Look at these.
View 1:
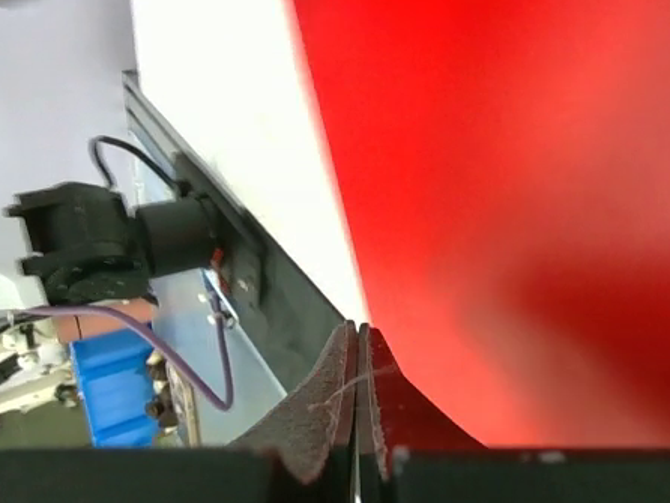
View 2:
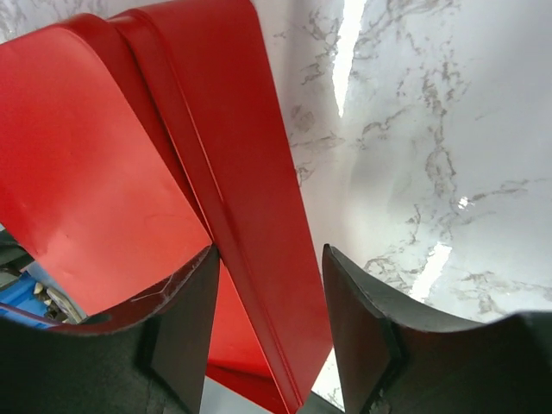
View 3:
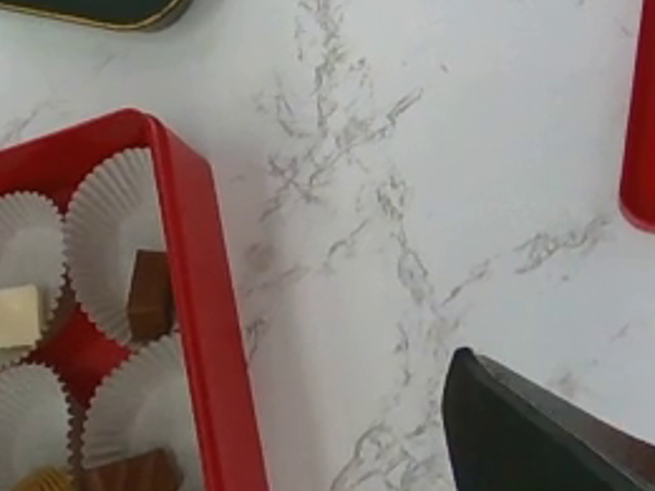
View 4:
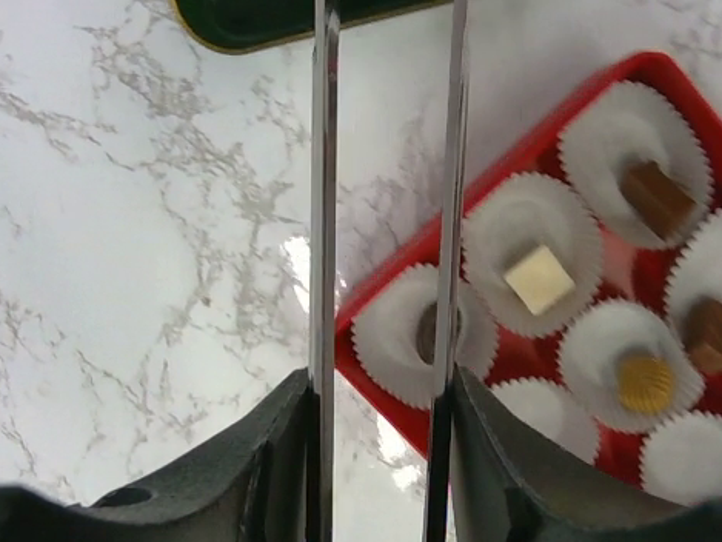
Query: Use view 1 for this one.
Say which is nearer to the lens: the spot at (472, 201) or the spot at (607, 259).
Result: Of the spot at (472, 201) and the spot at (607, 259), the lower depth value goes to the spot at (607, 259).
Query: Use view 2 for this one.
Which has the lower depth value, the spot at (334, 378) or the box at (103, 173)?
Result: Of the spot at (334, 378) and the box at (103, 173), nearest the camera position is the box at (103, 173).
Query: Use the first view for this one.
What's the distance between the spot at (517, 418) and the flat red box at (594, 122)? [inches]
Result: The spot at (517, 418) and the flat red box at (594, 122) are 2.9 in apart.
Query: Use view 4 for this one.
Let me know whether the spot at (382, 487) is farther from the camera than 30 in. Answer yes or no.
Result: no
